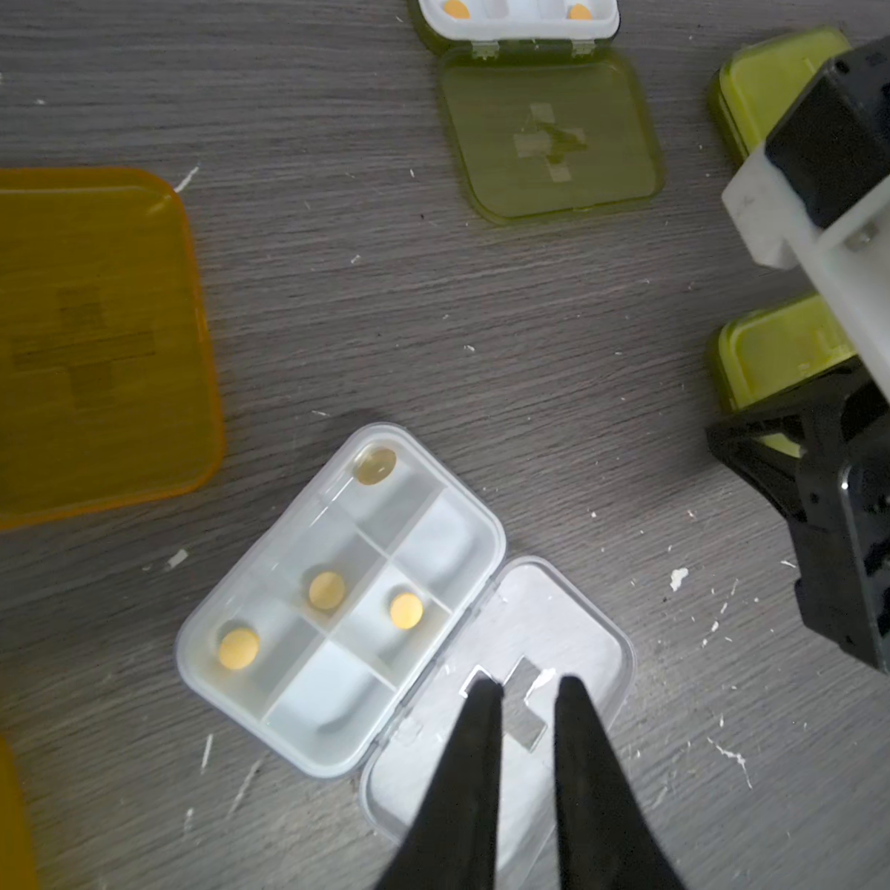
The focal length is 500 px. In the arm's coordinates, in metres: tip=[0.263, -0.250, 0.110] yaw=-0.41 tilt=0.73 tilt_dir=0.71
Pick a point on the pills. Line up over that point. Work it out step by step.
Pills: at (406, 609)
Where the gripper would land: (428, 625)
Error right in the picture ≈ -0.008 m
Error up in the picture ≈ 0.005 m
Picture right, in the arm's axes = (cos(yaw), sin(yaw)) = (cos(-0.41), sin(-0.41)) = (0.917, -0.399)
Picture up, in the arm's axes = (-sin(yaw), cos(yaw)) = (0.399, 0.917)
Move = error right × picture right + error up × picture up = -0.008 × (0.917, -0.399) + 0.005 × (0.399, 0.917) = (-0.005, 0.008) m
New position = tip + move = (0.263, -0.250) + (-0.005, 0.008) = (0.258, -0.242) m
Length of the move = √((-0.005)² + 0.008²) = 0.009 m
Lined up before moving (within 0.02 m)? 0.009 < 0.02, so yes
